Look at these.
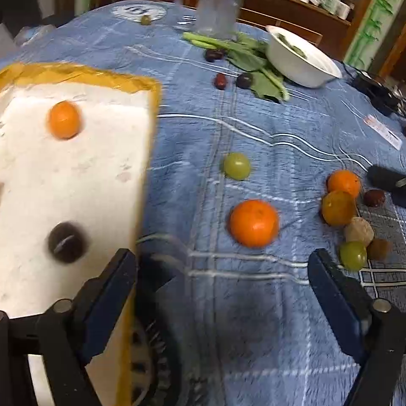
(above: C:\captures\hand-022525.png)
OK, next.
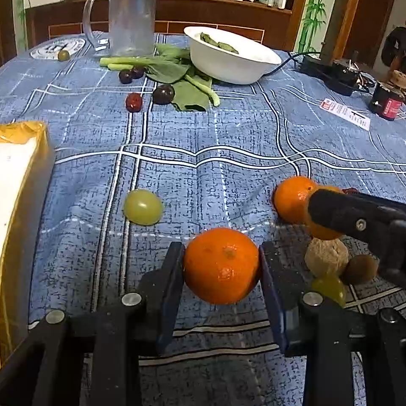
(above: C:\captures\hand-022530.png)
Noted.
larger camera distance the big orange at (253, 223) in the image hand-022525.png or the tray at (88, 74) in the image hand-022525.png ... tray
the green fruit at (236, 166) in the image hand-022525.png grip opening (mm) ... 27
